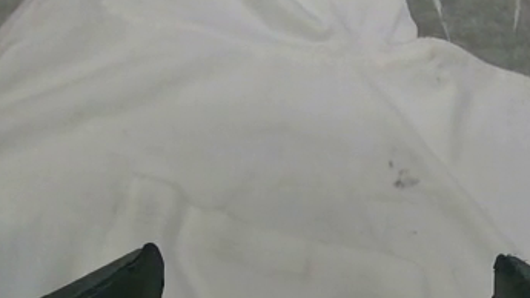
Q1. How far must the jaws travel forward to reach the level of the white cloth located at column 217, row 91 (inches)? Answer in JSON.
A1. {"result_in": 7.2}

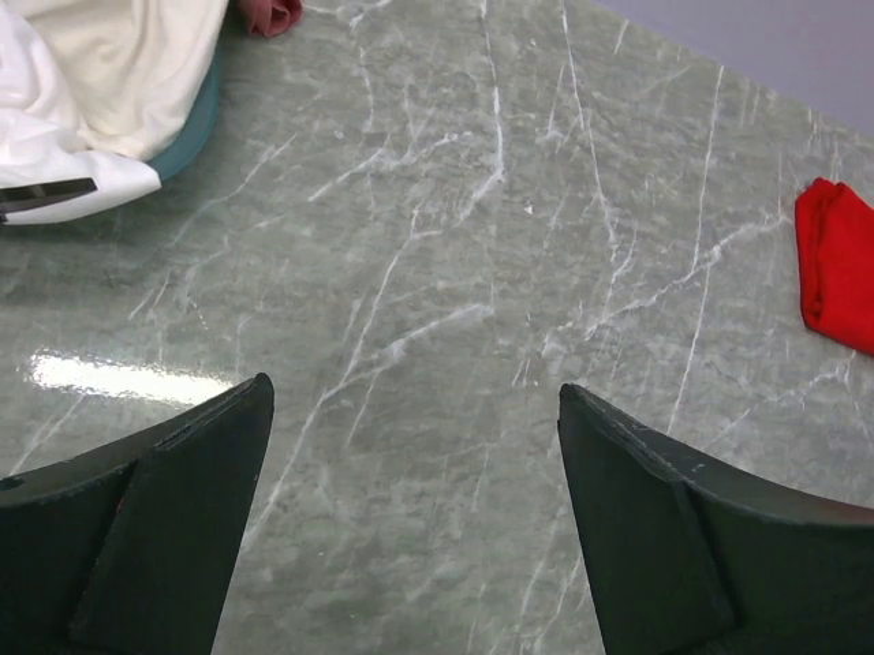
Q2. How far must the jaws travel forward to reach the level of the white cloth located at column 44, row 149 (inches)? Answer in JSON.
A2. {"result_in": 5.8}

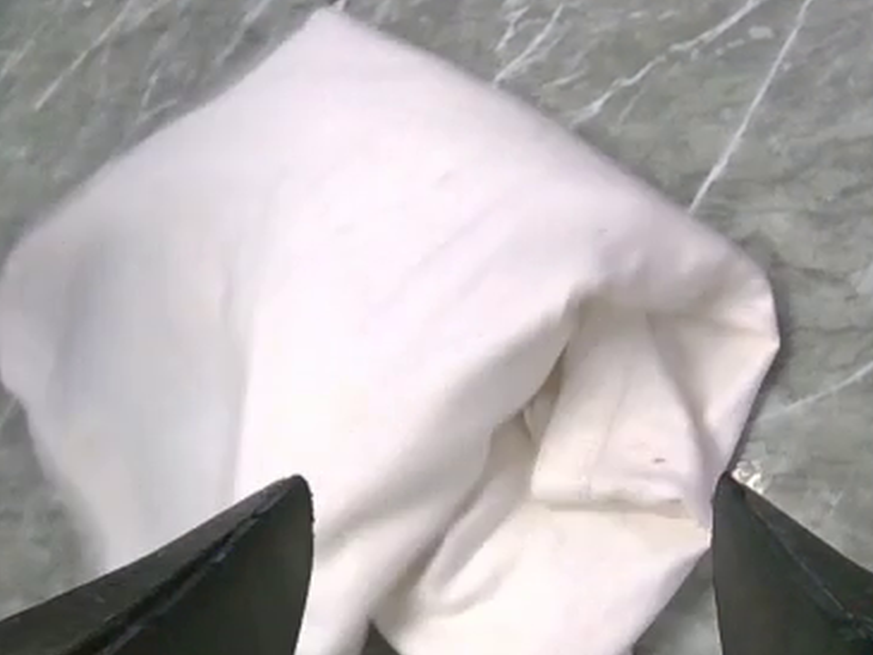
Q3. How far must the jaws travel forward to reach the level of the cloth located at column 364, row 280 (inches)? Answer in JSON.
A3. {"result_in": 6.1}

